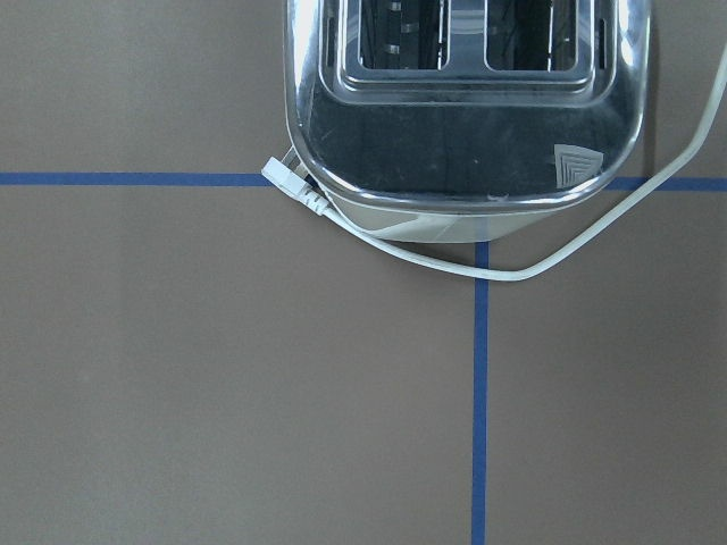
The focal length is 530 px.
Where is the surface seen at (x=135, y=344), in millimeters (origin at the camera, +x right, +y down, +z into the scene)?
(-177, 54, 409)

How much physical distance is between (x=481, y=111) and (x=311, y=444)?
28.3 cm

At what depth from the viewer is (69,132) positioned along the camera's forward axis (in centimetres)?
41.6

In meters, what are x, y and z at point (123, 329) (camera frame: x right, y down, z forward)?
(-0.187, 0.043, 0.410)

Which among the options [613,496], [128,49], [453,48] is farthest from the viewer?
[128,49]

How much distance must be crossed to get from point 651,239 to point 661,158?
60 millimetres

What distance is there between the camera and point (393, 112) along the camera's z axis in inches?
8.56

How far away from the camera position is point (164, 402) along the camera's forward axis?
0.407 m

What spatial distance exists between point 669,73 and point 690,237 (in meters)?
0.123

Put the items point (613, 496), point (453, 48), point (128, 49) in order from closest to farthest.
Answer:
point (453, 48), point (613, 496), point (128, 49)

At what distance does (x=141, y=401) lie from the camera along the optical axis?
408 mm

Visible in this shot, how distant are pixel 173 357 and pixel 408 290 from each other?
0.618 feet

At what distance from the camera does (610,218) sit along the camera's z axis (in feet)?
1.271

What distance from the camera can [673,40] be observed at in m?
0.390

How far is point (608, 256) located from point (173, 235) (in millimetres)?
330

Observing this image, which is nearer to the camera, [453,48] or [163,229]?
[453,48]

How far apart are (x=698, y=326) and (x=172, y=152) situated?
41.7cm

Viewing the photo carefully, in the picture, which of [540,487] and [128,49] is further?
[128,49]

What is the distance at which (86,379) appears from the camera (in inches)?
16.17

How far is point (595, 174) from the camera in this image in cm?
21.3

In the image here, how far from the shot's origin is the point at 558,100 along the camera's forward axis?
0.705ft

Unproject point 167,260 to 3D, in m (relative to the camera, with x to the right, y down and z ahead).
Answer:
(-0.152, -0.011, 0.409)

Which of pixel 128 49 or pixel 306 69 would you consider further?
pixel 128 49
